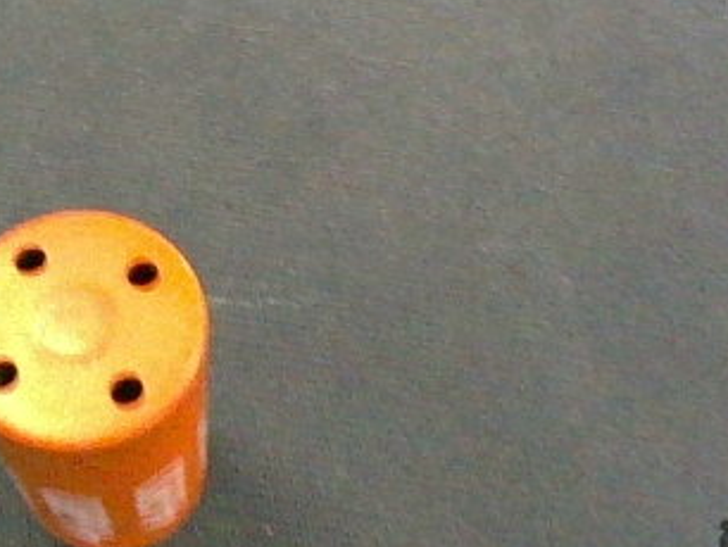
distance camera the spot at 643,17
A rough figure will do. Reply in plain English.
The spot at 643,17 is at a depth of 34 cm.
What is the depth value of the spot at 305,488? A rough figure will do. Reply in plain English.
The scene depth at the spot at 305,488 is 23 cm.
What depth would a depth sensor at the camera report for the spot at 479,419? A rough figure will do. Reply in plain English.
Relative to the camera, the spot at 479,419 sits at a depth of 25 cm.
